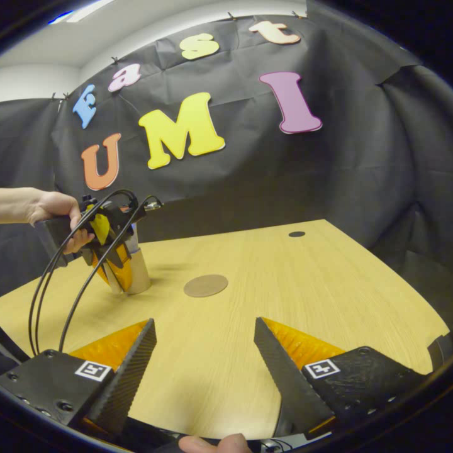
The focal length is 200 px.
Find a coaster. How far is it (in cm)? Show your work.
Location: (205, 285)
Opposite edges: (184, 291), (227, 280)
Apparent size = √((227 - 184)² + (291 - 280)²) = 44 px
True size ≈ 9.5 cm
Depth = focal length · true size / apparent size = 200 · 9.5 / 44 = 43.2 cm
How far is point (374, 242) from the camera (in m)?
0.566
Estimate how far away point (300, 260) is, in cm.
42.1
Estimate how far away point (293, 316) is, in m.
0.246
